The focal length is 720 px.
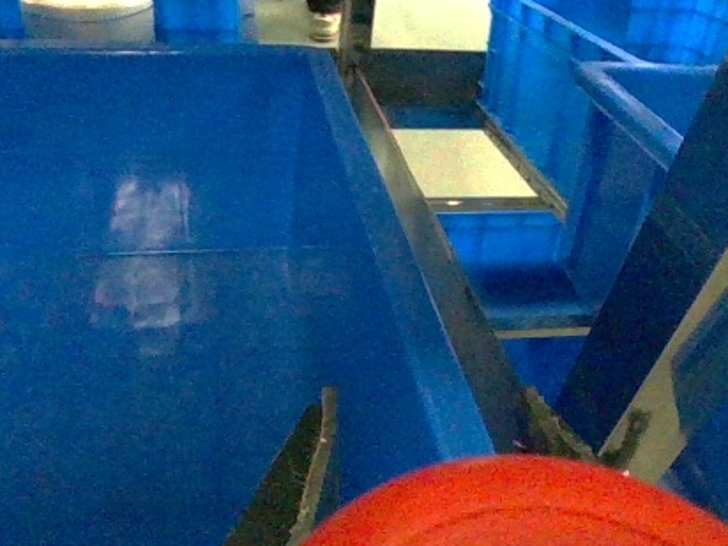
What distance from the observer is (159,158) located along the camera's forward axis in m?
0.54

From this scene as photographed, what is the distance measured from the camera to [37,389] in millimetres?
457

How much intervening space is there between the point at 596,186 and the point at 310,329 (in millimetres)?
257

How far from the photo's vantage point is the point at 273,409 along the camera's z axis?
1.504ft

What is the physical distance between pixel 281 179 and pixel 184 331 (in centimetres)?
14.1

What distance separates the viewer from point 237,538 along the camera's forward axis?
73 mm

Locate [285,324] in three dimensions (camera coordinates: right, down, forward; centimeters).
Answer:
(-5.7, 3.7, 51.9)

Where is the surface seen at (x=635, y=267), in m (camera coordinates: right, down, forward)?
(0.094, -0.002, 0.246)

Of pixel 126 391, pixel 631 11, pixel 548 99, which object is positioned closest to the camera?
pixel 126 391

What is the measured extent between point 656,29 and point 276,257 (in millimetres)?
721

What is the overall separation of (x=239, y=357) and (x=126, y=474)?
11.1cm

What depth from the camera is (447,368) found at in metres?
0.25

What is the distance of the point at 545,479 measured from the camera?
0.08 meters

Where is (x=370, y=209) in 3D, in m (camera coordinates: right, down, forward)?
(0.003, -0.030, 0.338)

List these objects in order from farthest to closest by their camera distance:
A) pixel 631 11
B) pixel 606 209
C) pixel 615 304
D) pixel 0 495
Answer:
pixel 631 11, pixel 606 209, pixel 0 495, pixel 615 304

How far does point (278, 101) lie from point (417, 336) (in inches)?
12.47

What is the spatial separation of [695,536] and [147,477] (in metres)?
0.39

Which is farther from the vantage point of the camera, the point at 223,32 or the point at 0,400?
the point at 223,32

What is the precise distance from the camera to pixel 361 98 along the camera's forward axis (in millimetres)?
863

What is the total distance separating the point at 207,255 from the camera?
57.8cm

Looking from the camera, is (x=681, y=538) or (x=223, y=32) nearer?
(x=681, y=538)

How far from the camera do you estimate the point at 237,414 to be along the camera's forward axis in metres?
0.45

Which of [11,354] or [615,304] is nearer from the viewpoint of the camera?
[615,304]
